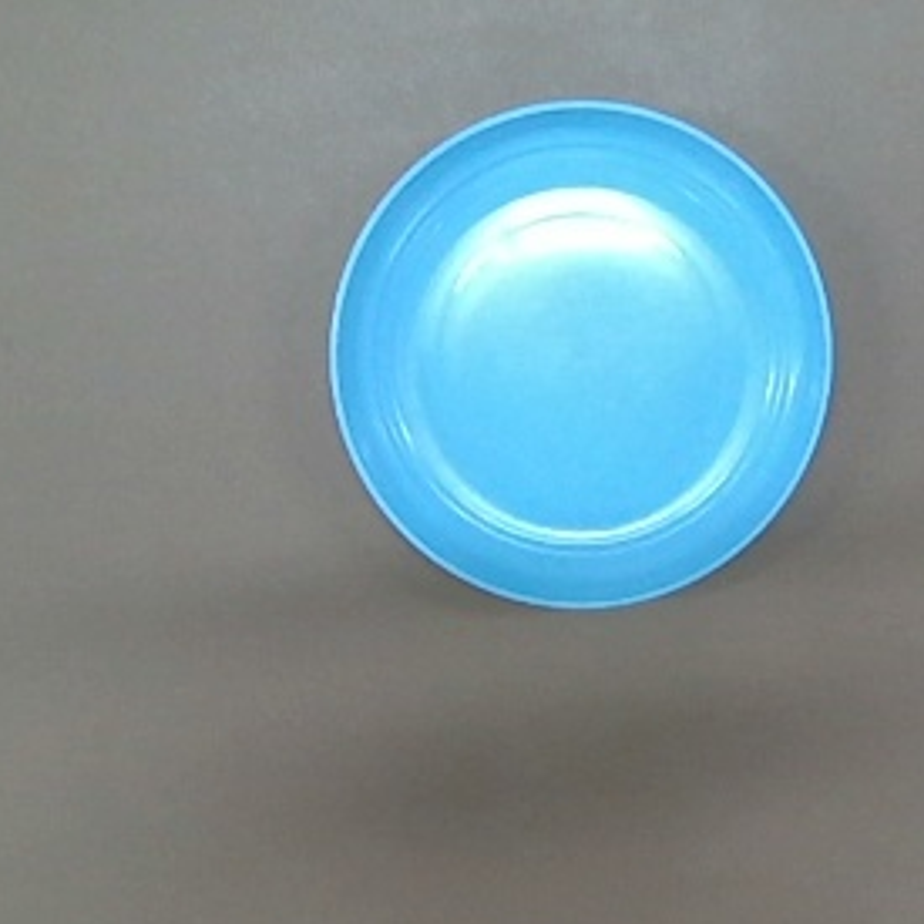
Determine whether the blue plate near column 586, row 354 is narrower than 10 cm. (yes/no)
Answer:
No
